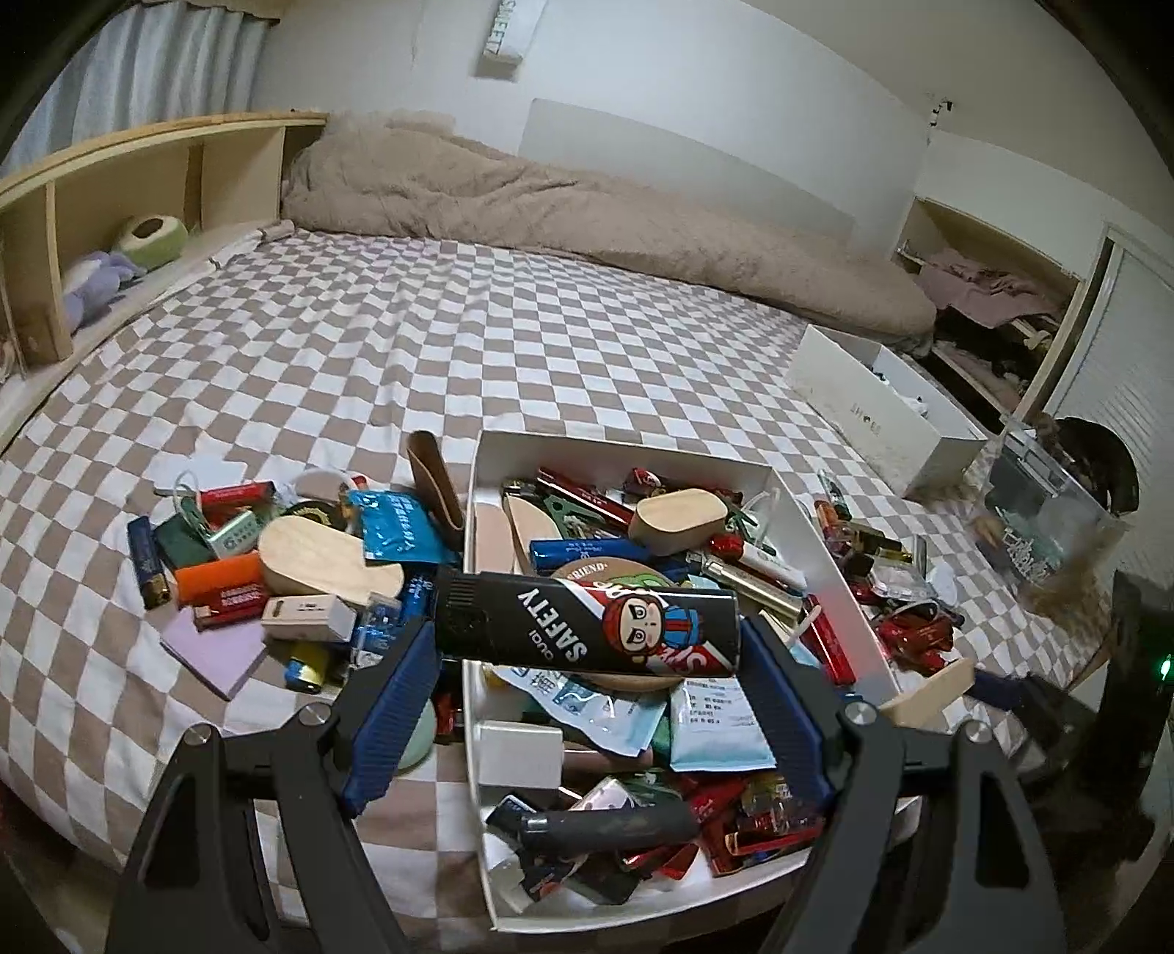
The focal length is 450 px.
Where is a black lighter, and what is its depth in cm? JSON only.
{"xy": [588, 624], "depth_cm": 10.2}
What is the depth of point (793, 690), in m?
0.074
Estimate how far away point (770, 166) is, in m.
1.049
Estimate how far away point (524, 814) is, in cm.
16.1
